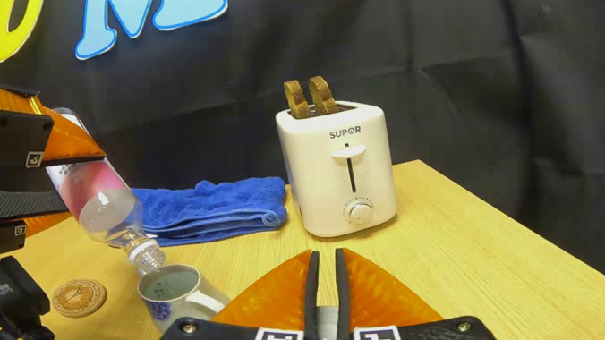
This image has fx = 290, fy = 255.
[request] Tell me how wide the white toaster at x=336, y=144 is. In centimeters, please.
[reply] 12.1 centimeters
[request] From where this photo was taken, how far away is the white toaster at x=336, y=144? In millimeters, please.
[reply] 305 millimeters
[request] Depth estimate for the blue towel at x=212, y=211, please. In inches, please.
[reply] 15.0 inches
